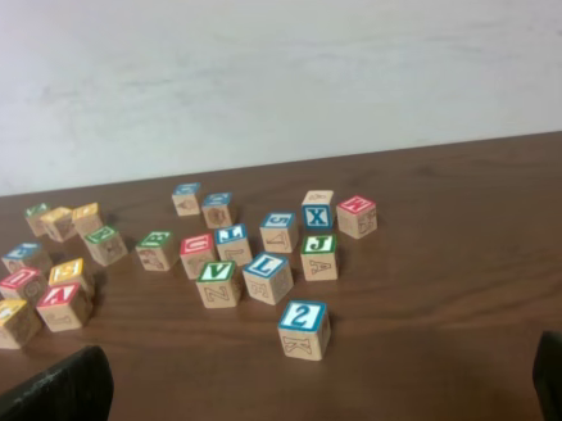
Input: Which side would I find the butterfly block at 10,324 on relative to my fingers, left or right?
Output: Left.
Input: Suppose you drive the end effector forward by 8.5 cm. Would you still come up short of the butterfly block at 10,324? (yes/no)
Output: Yes.
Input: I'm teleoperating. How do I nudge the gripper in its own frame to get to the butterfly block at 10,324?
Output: Left by 25.8 cm, then down by 15.0 cm, then forward by 21.1 cm.
